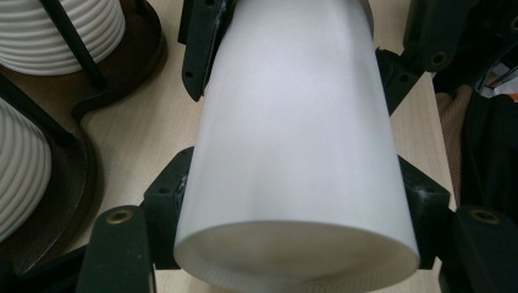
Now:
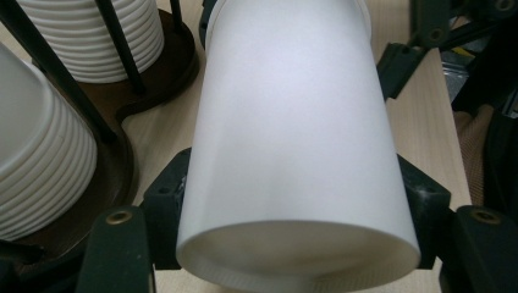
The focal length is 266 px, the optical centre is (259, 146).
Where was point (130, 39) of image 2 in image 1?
[80, 24]
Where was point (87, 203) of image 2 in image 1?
[42, 217]
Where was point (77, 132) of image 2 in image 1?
[21, 138]
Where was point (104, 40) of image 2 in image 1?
[47, 26]
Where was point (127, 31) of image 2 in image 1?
[76, 13]
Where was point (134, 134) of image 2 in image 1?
[97, 133]
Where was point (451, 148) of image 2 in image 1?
[434, 135]
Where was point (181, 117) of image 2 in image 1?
[149, 112]
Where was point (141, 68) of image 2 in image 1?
[97, 58]
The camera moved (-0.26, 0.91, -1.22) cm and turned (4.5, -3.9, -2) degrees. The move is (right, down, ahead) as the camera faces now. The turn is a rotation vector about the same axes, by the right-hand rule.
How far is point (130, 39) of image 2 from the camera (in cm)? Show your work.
In image 1: (80, 24)
Lens distortion: small
Corrected for the turn = (80, 24) rotated by (-4.5, 3.9, 2) degrees = (114, 47)
Shift in x = 114 - 130 = -16 px
Pixels from centre = 114 - 259 = -145 px
Depth = (focal length * move right - pixels from centre * move ahead) / shift = (266 * (-0.26) - (-145) * (-1.22)) / (-16) = (-69.16 - 176.9) / (-16) = -246.06 / (-16) = 15.4 cm
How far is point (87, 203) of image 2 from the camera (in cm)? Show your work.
In image 1: (42, 217)
Lens distortion: small
Corrected for the turn = (42, 217) rotated by (-4.5, 3.9, 2) degrees = (64, 228)
Shift in y = 228 - 203 = 25 px
Pixels from centre = 228 - 146 = 82 px
Depth = (focal length * move down - pixels from centre * move ahead) / shift = (266 * 0.91 - 82 * (-1.22)) / 25 = (242.06 - (-100.04)) / 25 = 342.1 / 25 = 13.7 cm
